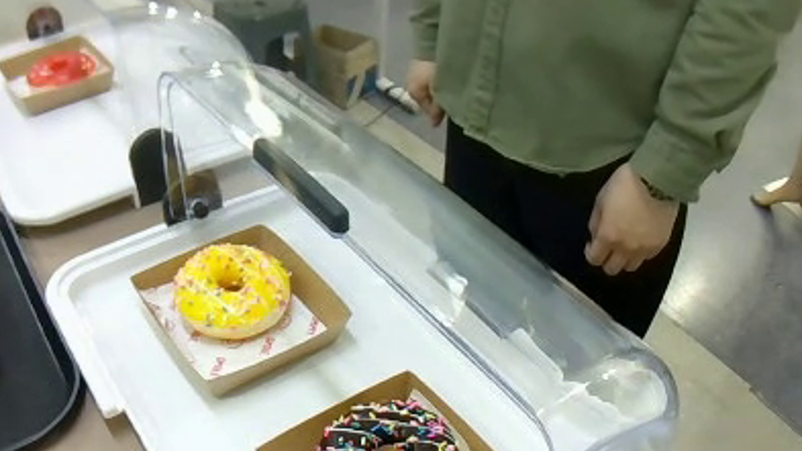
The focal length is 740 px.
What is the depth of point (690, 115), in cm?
53.4
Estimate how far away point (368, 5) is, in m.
2.605
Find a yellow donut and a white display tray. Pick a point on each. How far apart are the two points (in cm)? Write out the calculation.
Yellow donut: pixel (231, 290), depth: about 59.6 cm
White display tray: pixel (60, 164), depth: about 77.1 cm
Gap across the image: about 25.6 cm
Depth gap = 77.1 - 59.6 = 17.5 cm
Distance = sqrt(gap across the image^2 + depth gap^2) = sqrt(25.6^2 + 17.5^2) = 31.0 cm
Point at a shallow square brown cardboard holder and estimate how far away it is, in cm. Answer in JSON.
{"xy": [313, 290], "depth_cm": 59.5}
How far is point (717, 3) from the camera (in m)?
0.498
